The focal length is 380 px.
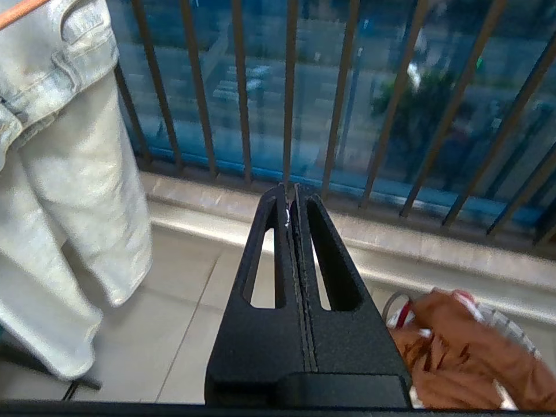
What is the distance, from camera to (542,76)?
824 mm

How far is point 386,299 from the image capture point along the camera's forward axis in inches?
55.20

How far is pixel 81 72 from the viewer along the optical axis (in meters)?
0.565

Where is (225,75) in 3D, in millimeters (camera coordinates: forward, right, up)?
(1036, -149, 369)

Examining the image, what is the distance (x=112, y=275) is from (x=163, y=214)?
57.8 cm

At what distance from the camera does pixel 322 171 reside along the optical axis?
1.236m

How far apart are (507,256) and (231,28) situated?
1.054 m

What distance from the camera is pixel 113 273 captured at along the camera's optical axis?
3.055 feet

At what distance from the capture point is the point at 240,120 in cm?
115.2

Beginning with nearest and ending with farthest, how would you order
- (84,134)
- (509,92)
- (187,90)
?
1. (84,134)
2. (509,92)
3. (187,90)

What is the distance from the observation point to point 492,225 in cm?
118.4

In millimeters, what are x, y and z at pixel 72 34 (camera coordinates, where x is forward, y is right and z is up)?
(542, -308, 260)

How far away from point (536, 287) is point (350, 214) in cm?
58.5

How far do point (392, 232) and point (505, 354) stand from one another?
493 mm

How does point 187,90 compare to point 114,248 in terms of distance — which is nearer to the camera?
point 114,248

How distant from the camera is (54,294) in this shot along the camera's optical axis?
768 millimetres

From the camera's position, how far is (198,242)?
155.4 cm

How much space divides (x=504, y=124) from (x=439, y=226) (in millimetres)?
392

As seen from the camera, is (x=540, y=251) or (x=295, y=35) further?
(x=540, y=251)

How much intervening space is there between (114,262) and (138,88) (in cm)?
57.2

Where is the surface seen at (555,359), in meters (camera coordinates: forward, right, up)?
(1.279, 0.905, -0.496)

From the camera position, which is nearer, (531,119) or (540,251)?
(531,119)

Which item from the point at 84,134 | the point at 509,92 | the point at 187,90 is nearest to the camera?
the point at 84,134
